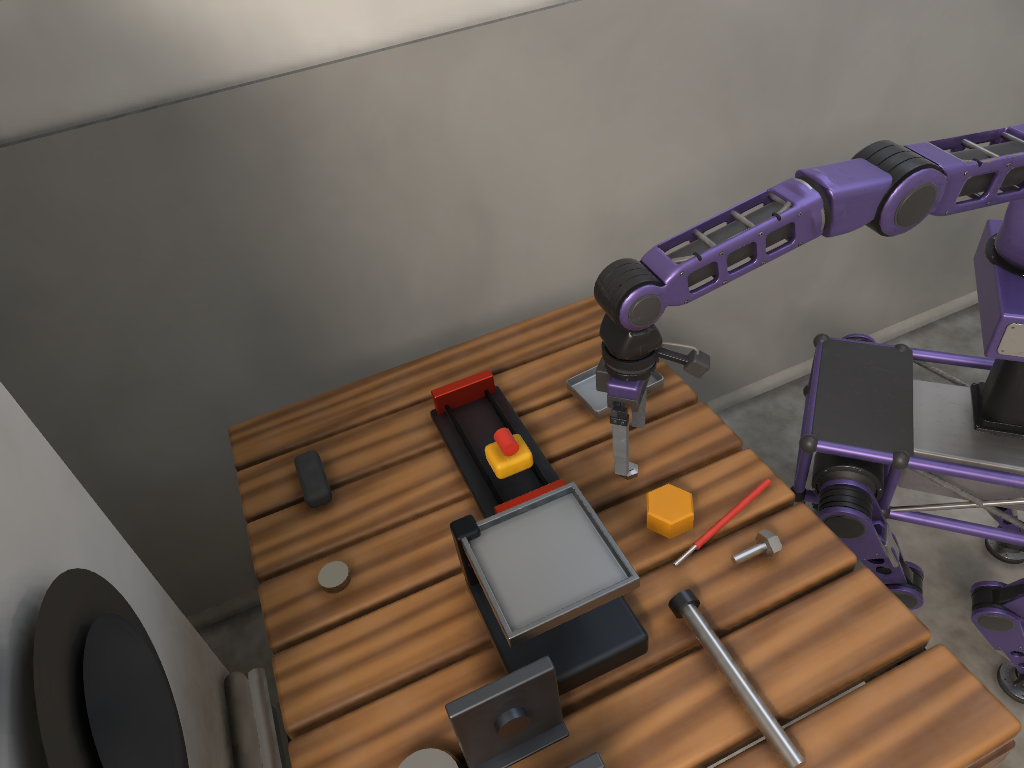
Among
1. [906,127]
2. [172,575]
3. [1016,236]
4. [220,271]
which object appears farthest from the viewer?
[906,127]

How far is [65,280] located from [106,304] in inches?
2.85

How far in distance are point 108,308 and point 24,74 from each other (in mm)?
382

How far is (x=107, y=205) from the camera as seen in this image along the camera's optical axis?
115.6 cm

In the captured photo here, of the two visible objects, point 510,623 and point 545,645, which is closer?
point 510,623

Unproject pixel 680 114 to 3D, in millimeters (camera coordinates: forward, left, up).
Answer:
(1491, -347, 555)

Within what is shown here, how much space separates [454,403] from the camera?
113.9 centimetres

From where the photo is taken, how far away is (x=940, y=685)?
2.505 ft

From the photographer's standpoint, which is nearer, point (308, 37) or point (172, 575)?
point (308, 37)

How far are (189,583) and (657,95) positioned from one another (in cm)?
150.2

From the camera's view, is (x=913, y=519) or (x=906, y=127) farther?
(x=906, y=127)

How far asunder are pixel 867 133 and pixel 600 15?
2.692ft

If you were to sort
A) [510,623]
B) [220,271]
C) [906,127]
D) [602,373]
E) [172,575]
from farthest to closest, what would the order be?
[906,127] > [172,575] > [220,271] > [602,373] > [510,623]

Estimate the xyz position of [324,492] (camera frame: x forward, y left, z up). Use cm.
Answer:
(103.4, 26.8, -15.5)

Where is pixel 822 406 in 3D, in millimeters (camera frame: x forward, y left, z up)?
(1364, -585, -42)

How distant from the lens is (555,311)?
1332 millimetres

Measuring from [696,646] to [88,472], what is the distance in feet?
3.950

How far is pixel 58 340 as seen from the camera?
125.0 centimetres

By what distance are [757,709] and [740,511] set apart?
271 mm

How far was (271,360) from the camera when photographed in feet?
4.730

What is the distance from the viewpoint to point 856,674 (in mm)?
785

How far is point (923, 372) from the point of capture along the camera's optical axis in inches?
86.72

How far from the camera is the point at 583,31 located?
4.281 feet
